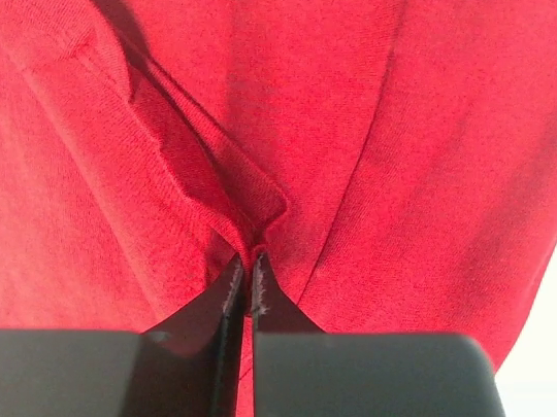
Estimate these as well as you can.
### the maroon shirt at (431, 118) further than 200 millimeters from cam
Nope.

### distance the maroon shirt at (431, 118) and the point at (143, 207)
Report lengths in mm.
103

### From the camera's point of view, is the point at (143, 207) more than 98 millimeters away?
Yep.

